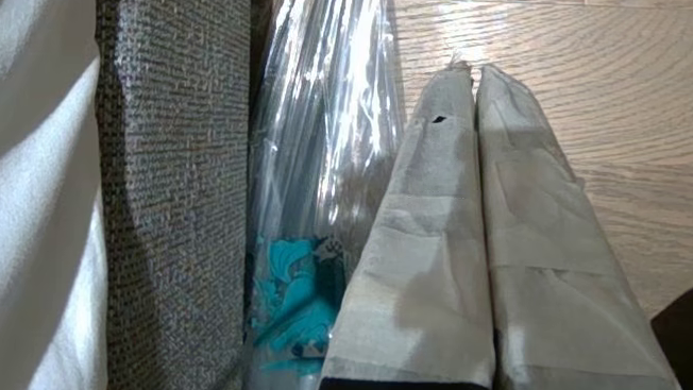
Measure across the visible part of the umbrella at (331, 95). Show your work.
True size ≈ 11.1 cm
Endpoints: (260, 92), (399, 99)
Size in the image = √((399 - 260)² + (99 - 92)²) = 139 px
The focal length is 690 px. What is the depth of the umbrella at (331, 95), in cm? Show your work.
Distance = focal length · true size / size in the image = 690 · 11.1 / 139 = 55.1 cm
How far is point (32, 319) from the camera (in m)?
0.21
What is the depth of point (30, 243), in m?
0.21
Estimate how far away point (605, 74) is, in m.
0.59
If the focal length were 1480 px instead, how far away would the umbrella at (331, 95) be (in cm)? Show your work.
Distance = focal length · true size / size in the image = 1480 · 11.1 / 139 = 118.2 cm
